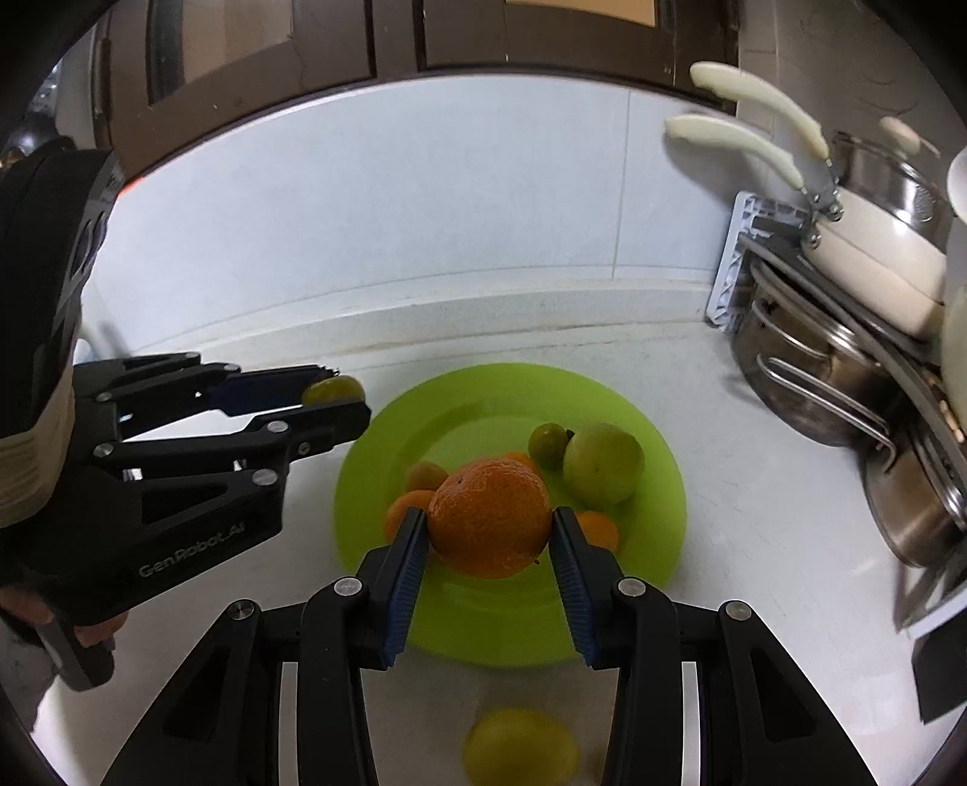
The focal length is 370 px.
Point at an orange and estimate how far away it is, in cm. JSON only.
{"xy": [488, 517], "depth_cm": 10.4}
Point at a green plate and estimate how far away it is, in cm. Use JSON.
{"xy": [471, 413], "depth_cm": 28.1}
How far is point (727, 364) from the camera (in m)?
0.332
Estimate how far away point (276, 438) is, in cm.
10.3
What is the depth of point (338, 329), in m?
0.337
